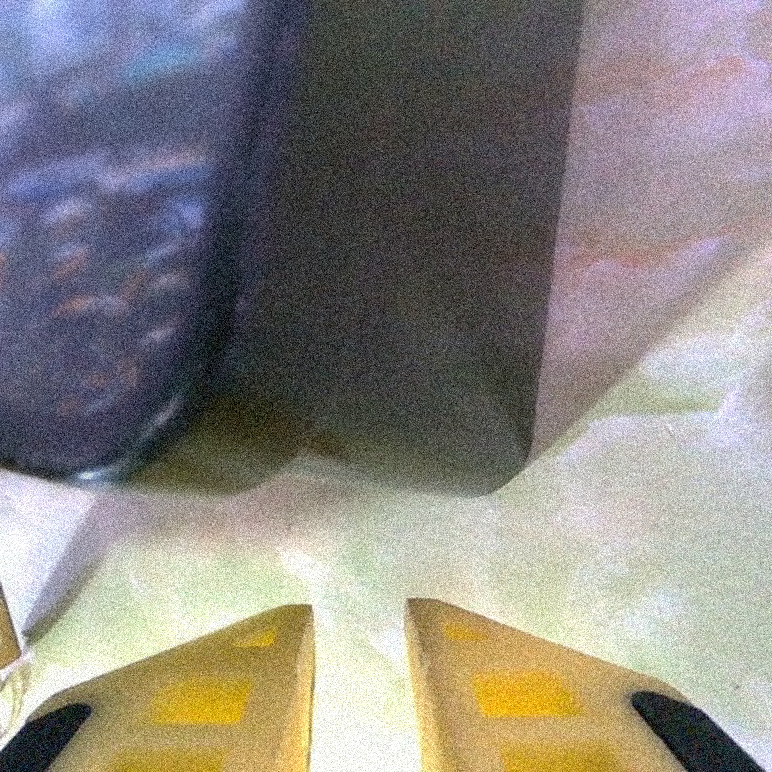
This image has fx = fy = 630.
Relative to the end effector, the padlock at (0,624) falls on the left.
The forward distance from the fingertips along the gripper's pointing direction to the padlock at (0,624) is 53 millimetres.
